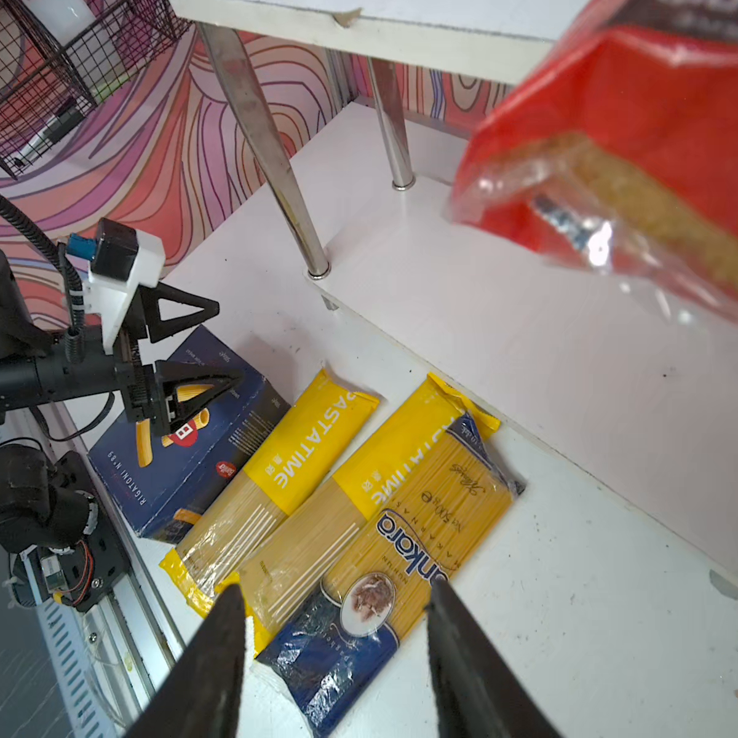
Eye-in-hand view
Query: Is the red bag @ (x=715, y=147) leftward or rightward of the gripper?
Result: Right
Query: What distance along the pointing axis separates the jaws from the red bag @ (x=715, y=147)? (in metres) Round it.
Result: 0.01 metres
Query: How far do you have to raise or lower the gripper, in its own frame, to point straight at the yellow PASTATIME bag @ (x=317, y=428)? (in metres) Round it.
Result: Down by 0.18 metres
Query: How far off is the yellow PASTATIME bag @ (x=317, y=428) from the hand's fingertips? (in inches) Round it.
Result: 14 inches
